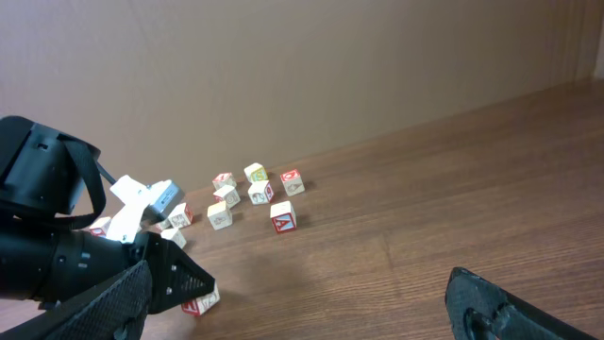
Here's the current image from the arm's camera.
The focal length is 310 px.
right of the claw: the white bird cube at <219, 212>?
No

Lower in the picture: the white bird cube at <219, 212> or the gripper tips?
In the picture, the gripper tips appear lower than the white bird cube at <219, 212>.

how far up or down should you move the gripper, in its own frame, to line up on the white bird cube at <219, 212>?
It's 0.189 m down.

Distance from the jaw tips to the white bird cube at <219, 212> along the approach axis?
Still 0.333 m.

